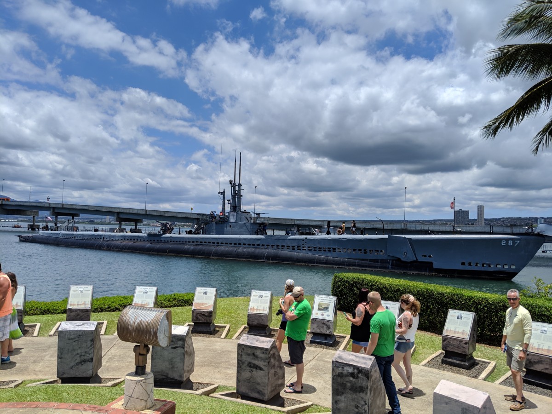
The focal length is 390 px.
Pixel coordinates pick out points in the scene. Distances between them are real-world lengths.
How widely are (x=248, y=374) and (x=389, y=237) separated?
28063 millimetres

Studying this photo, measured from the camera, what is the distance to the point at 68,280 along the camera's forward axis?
25031 mm

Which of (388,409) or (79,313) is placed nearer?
(388,409)

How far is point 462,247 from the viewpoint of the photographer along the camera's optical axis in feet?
94.8

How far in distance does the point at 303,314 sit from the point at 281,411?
5.20ft

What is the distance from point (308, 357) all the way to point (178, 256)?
35.2m

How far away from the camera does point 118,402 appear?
4703 millimetres

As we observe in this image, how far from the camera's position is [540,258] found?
60.0 meters

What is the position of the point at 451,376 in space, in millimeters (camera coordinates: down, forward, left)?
(3188, 7262, -3318)

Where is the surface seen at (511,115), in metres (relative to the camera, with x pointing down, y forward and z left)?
(-2.72, 11.49, -7.04)

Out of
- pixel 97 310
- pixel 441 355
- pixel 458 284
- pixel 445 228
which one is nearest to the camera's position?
pixel 441 355

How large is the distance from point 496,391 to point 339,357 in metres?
3.76

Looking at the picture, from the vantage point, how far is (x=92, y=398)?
5223mm

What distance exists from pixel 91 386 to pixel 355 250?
29490 millimetres

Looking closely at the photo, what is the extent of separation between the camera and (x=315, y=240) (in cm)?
3622

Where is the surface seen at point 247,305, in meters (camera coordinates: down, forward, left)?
(3.33, 13.06, 0.96)

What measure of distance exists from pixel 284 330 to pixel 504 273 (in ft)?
87.3

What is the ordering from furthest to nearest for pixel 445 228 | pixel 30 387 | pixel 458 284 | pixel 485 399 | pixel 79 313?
pixel 445 228 > pixel 458 284 > pixel 79 313 > pixel 30 387 > pixel 485 399

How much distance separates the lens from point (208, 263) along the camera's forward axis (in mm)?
35656

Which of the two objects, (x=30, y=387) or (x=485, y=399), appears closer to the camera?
(x=485, y=399)

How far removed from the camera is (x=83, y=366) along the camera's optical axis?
20.4 ft

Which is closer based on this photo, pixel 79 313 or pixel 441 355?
pixel 441 355

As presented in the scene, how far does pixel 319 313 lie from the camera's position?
30.5 feet
